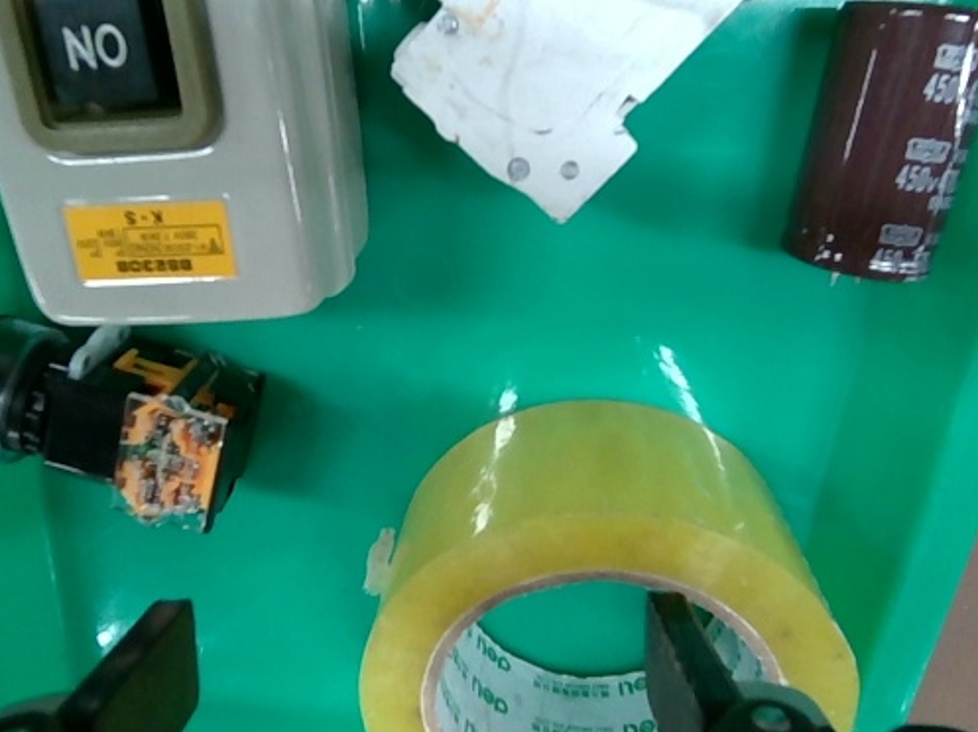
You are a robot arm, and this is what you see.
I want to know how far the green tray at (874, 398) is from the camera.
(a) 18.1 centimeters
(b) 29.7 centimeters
a
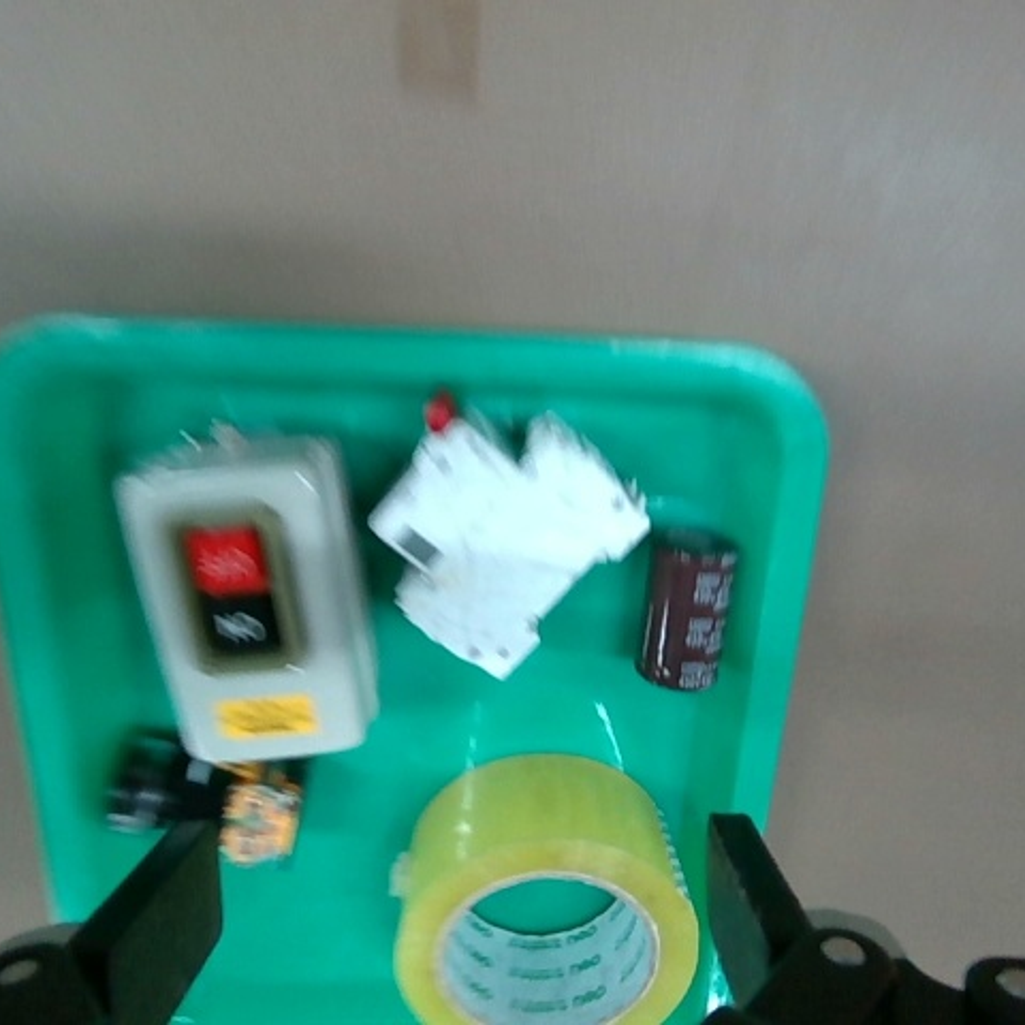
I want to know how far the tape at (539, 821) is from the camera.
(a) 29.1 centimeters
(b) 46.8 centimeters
a
